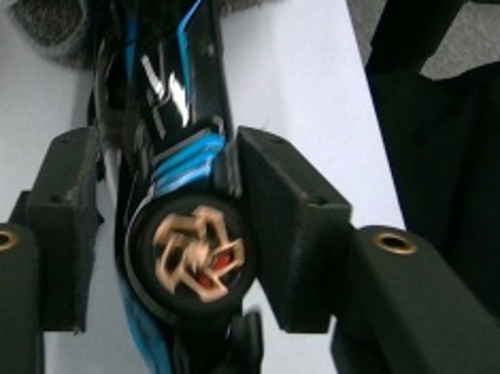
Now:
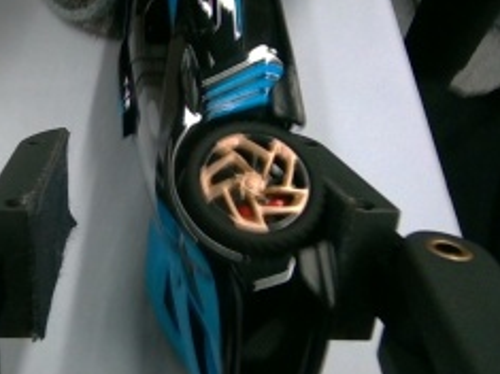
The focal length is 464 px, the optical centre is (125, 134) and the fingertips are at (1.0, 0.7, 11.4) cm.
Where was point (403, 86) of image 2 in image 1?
[360, 105]
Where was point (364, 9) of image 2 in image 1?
[325, 28]
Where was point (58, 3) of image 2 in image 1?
[34, 37]
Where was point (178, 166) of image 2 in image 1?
[133, 240]
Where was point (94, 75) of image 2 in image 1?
[70, 107]
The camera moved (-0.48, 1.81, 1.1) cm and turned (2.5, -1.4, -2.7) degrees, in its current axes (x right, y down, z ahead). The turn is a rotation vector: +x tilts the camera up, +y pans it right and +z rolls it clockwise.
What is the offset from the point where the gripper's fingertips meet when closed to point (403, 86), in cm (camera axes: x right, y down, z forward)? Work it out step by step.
Match in image 1: (360, 105)
Lens distortion: small
Without the rotation = (360, 105) rotated by (-2.5, 1.4, 2.7) degrees = (375, 137)
Shift in y = 137 - 86 = 51 px
Pixels from centre = 137 - 134 = 3 px
Depth = (focal length * move down - pixels from centre * move ahead) / shift = (464 * 1.81 - 3 * 1.1) / 51 = (839.84 - 3.3) / 51 = 836.54 / 51 = 16.4 cm
Right of the camera = (x - centre x) * depth / focal length = (403 - 125) * 16.4 / 464 = 9.8 cm
Down from the camera = (y - centre y) * depth / focal length = (86 - 134) * 16.4 / 464 = -1.7 cm
Offset = (right, down, depth) - fingertips = (9.8, -1.7, 16.4) - (1.0, 0.7, 11.4) = (8.8, -2.4, 5.0) cm
Between the fingers? no
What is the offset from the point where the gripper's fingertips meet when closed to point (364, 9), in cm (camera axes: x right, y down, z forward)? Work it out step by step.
Match in image 1: (325, 28)
Lens distortion: small
Without the rotation = (325, 28) rotated by (-2.5, 1.4, 2.7) degrees = (341, 58)
Shift in y = 58 - 9 = 49 px
Pixels from centre = 58 - 134 = -76 px
Depth = (focal length * move down - pixels from centre * move ahead) / shift = (464 * 1.81 - (-76) * 1.1) / 49 = (839.84 - (-83.6)) / 49 = 923.44 / 49 = 18.8 cm
Right of the camera = (x - centre x) * depth / focal length = (364 - 125) * 18.8 / 464 = 9.7 cm
Down from the camera = (y - centre y) * depth / focal length = (9 - 134) * 18.8 / 464 = -5.1 cm
Offset = (right, down, depth) - fingertips = (9.7, -5.1, 18.8) - (1.0, 0.7, 11.4) = (8.7, -5.8, 7.4) cm
Between the fingers? no
